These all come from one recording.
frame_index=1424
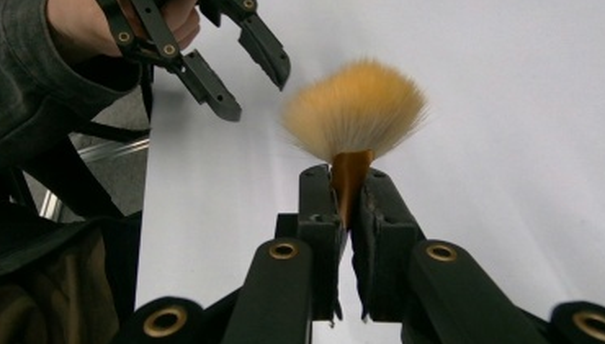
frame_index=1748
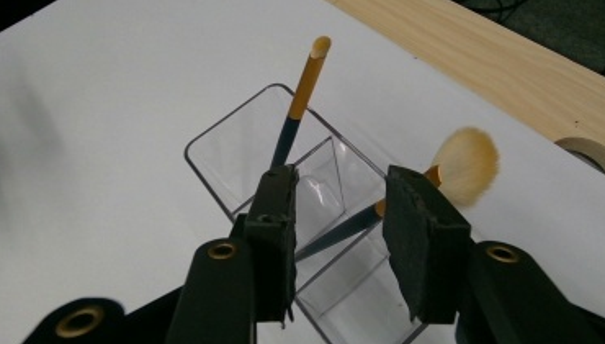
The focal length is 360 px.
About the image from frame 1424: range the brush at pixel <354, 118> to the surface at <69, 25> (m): 0.28
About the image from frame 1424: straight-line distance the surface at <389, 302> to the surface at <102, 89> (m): 0.32
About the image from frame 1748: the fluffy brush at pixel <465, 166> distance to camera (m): 0.11
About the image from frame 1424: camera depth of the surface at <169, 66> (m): 0.20
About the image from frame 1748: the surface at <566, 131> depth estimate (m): 0.27
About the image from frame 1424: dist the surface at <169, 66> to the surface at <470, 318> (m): 0.20
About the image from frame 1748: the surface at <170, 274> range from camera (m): 0.25
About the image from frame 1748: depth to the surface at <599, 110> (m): 0.28
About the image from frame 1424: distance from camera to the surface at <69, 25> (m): 0.27
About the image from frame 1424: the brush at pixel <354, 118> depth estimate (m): 0.09
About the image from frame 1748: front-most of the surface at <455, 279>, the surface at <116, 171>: surface at <455, 279>
